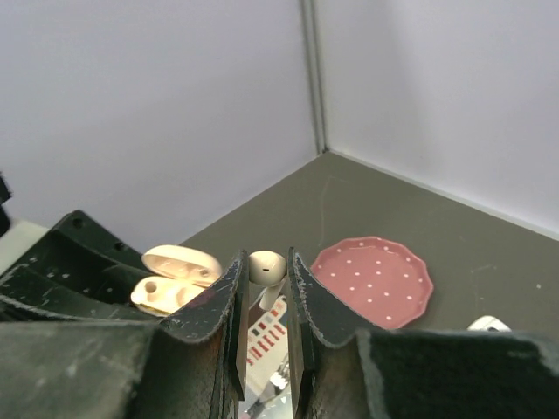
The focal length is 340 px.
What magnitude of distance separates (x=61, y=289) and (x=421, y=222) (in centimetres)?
62.3

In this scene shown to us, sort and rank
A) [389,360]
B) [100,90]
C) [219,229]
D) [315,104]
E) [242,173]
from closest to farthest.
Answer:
[389,360]
[100,90]
[219,229]
[242,173]
[315,104]

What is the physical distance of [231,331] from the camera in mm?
79

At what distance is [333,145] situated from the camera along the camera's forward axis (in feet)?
3.143

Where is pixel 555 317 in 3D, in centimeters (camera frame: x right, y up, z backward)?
(39.3, -15.0, -48.3)

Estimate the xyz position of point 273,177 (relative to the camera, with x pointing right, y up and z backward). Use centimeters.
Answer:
(-1.5, 9.2, -91.1)

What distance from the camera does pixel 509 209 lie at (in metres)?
0.657

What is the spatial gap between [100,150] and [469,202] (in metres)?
0.725

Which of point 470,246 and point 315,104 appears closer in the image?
point 470,246

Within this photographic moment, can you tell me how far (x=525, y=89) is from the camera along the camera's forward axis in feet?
1.771

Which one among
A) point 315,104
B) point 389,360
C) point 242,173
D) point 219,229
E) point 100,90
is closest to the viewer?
point 389,360

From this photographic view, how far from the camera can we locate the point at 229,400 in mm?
77

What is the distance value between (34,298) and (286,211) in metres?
0.588

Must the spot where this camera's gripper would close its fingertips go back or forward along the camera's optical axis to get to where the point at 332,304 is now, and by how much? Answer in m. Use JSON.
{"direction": "back", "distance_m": 0.060}

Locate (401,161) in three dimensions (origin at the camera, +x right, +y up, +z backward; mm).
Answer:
(288, 121, -805)

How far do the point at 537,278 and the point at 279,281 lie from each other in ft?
1.865

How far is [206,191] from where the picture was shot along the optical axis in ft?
2.598

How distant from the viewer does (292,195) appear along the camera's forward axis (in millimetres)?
815

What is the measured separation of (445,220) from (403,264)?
154 millimetres

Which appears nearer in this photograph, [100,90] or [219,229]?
[100,90]

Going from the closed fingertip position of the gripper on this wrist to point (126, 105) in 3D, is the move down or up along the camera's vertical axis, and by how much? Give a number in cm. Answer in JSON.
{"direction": "up", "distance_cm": 21.2}

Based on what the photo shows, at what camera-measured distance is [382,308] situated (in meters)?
0.529

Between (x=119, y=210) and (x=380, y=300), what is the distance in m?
0.516

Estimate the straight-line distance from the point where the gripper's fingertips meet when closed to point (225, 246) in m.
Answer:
0.576

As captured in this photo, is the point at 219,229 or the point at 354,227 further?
the point at 219,229

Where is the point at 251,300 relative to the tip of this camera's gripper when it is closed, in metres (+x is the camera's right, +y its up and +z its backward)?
(-0.045, -0.132, -0.440)

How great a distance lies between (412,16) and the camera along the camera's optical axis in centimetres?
61.5
